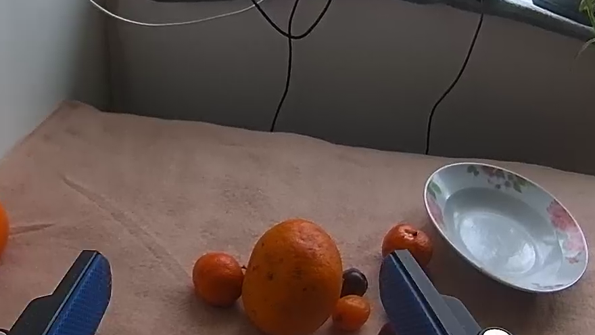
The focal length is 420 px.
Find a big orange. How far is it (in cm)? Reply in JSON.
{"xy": [293, 281], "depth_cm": 22.3}
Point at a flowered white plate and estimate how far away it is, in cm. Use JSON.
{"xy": [495, 218], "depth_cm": 36.1}
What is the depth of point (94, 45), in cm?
55.5
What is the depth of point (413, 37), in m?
0.538
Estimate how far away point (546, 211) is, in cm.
34.6
